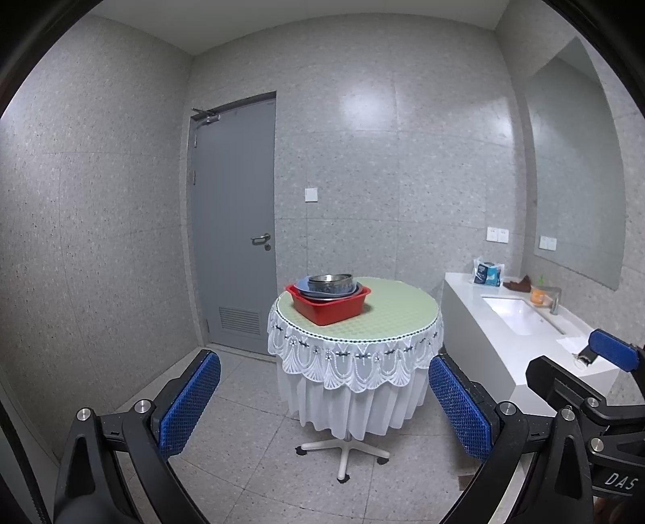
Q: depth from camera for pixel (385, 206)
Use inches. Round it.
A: 63 in
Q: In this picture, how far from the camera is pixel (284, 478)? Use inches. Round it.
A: 40 in
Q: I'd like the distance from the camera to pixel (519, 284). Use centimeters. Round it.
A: 129 cm
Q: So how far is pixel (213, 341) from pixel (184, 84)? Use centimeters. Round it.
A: 254 cm
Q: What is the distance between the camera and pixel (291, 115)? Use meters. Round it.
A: 1.59 m
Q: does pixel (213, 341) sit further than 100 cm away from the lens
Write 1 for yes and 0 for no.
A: 1
